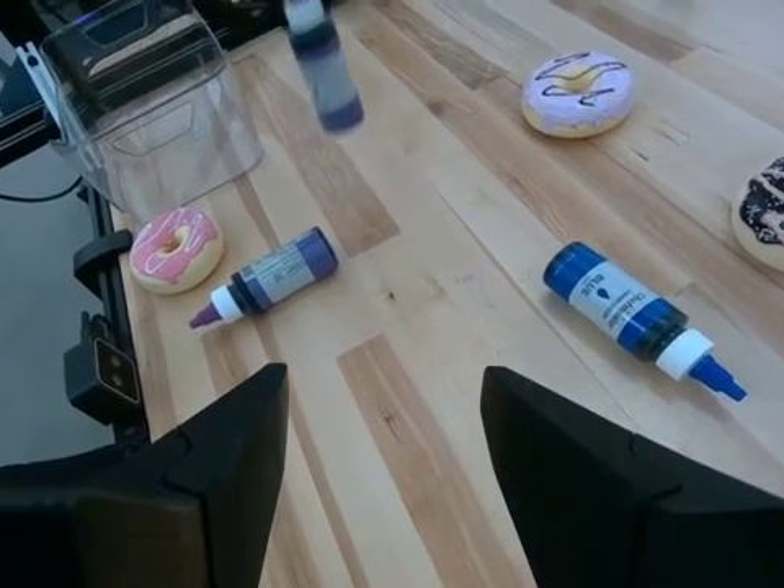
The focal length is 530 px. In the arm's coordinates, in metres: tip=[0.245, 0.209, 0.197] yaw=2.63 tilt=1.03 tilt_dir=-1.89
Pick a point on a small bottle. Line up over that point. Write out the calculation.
Small bottle: at (639, 319)
Where the gripper would land: (479, 566)
Offset right in the image: about 0.106 m
Offset up in the image: about 0.112 m
Image right, in the arm's axes = (cos(yaw), sin(yaw)) = (cos(2.63), sin(2.63)) = (-0.872, 0.490)
Image up, in the arm's axes = (-sin(yaw), cos(yaw)) = (-0.490, -0.872)
Move = offset right * image right + offset up * image up = 0.106 * (-0.872, 0.490) + 0.112 * (-0.490, -0.872) = (-0.147, -0.046) m
Goal = tip + move = (0.245, 0.209) + (-0.147, -0.046) = (0.098, 0.163) m
Length of the move = sqrt((-0.147)^2 + (-0.046)^2) = 0.154 m
Lined up before moving (within 0.02 m)? 0.154 >= 0.02, so no
